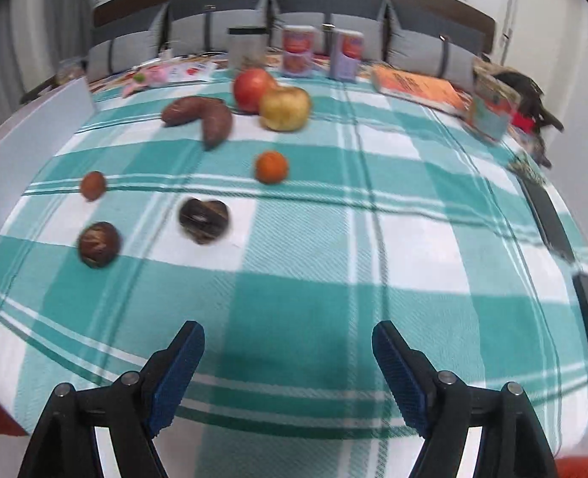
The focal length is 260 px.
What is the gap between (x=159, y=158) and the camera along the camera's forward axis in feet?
0.86

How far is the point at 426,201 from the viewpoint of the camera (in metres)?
0.24

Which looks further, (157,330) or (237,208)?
(237,208)

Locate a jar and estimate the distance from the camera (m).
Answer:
(246,48), 0.425 m

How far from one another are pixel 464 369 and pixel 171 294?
0.21 meters

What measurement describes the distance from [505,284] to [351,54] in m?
0.49

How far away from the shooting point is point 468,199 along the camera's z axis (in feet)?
0.81

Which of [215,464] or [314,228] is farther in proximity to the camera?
[314,228]

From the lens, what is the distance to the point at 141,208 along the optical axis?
210 mm

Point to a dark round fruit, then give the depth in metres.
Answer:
(98, 243), 0.158 metres

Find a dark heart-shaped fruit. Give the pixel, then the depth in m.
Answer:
[203,220], 0.173 m

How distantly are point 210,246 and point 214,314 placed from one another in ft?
0.18

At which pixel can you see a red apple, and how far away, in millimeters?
(252, 88), 300 millimeters

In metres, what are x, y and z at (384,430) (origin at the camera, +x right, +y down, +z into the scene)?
(0.052, 0.106, 0.111)

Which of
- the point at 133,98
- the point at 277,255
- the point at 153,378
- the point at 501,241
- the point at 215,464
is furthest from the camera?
the point at 133,98

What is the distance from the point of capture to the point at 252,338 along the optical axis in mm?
145

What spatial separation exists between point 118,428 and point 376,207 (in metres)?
0.23

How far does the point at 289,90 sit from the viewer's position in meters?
0.28

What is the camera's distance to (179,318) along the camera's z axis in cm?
14.9

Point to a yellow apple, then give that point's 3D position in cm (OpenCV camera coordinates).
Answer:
(285, 108), at (-0.9, -15.1, 27.4)

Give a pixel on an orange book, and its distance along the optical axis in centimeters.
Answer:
[419,86], 45.7 centimeters

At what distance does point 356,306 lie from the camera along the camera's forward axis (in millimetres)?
162

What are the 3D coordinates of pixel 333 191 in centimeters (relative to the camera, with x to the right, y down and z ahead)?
(3.7, -4.4, 23.5)
